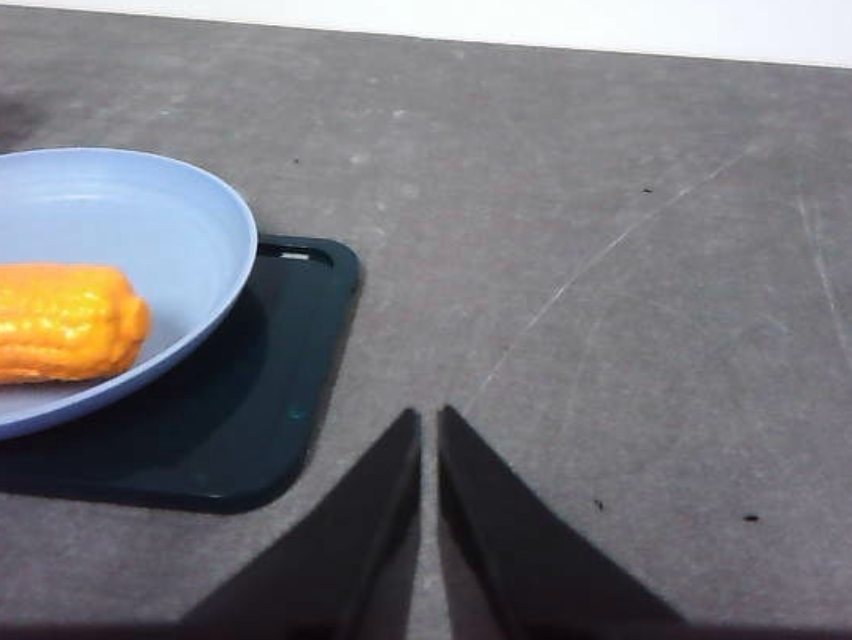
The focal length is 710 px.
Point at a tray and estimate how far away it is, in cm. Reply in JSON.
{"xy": [246, 420], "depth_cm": 27.1}
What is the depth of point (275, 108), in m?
0.527
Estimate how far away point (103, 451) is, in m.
0.257
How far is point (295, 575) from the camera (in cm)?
7.3
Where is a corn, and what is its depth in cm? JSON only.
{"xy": [16, 327], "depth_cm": 25.0}
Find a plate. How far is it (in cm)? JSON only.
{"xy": [145, 218], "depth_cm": 37.1}
